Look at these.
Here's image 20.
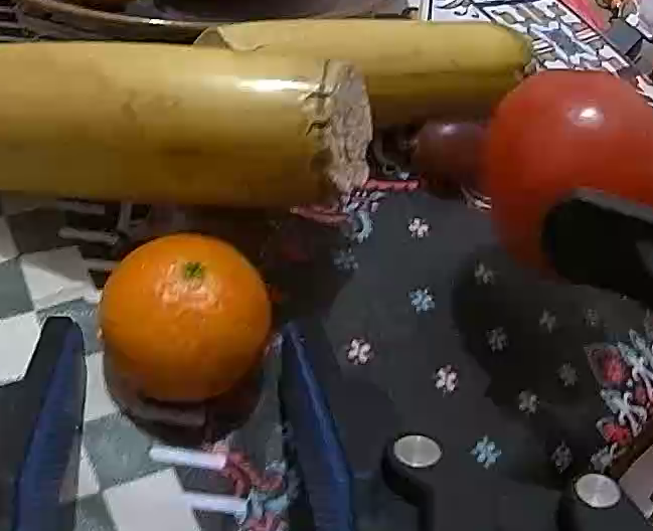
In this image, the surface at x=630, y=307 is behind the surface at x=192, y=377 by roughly 6.4 centimetres.
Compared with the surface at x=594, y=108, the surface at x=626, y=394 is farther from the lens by 3.7 centimetres.
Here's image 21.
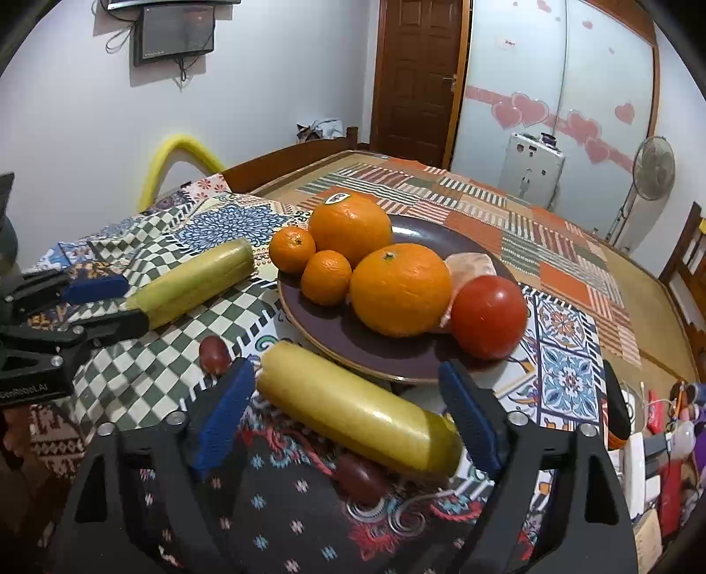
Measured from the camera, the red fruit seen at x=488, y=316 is 13.2 centimetres away.
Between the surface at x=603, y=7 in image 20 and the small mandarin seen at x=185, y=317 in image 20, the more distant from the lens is the surface at x=603, y=7 in image 20.
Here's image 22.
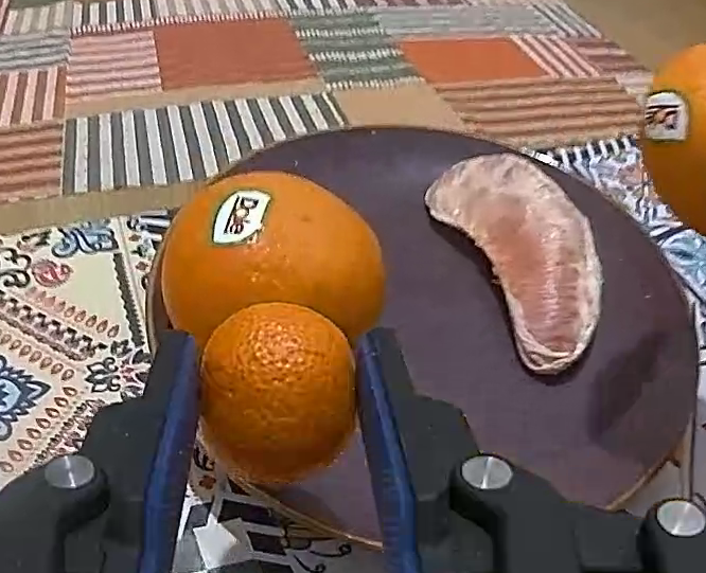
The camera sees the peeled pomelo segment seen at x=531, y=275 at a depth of 23.2 centimetres.
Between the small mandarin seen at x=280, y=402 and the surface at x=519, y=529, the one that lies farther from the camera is the small mandarin seen at x=280, y=402.
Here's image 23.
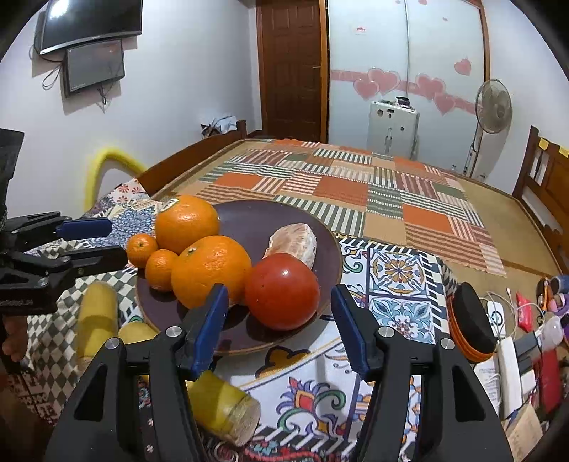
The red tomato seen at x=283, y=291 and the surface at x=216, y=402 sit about 7.5 centimetres from each other.
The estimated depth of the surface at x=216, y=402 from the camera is 8.9 centimetres.
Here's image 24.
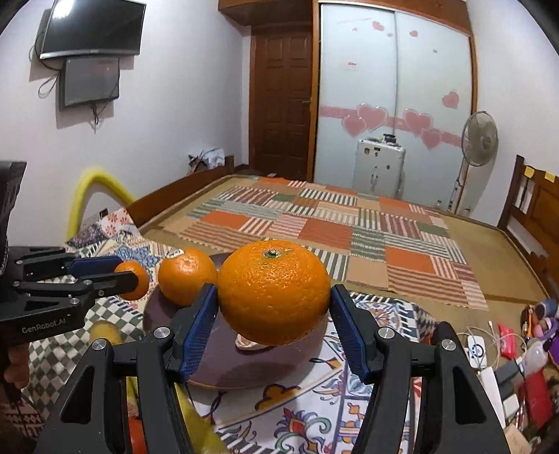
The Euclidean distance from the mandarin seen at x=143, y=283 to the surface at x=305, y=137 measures 263.3 centimetres.
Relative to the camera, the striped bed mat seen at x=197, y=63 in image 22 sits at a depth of 71.9 centimetres.
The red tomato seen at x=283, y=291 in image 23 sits 12.3 centimetres from the camera.
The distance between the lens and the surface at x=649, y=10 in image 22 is 105.7 centimetres.
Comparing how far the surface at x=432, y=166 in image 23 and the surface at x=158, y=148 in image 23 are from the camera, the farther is the surface at x=158, y=148 in image 23.
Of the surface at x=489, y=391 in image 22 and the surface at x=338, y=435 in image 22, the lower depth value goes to the surface at x=338, y=435 in image 22.
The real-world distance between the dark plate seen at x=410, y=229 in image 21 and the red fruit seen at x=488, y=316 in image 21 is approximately 15.7 centimetres.
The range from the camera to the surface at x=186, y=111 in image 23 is 149.4 centimetres.
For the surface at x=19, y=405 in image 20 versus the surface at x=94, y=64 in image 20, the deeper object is the surface at x=94, y=64 in image 20.
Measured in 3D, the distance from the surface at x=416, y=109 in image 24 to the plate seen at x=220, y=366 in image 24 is 215.5 centimetres.
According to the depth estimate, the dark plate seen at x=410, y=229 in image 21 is 26.9 centimetres from the camera.
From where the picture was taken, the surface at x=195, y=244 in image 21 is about 27.2 centimetres away.
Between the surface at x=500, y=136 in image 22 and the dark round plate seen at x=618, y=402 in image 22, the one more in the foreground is the dark round plate seen at x=618, y=402 in image 22.
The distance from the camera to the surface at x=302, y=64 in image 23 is 194.8 centimetres.
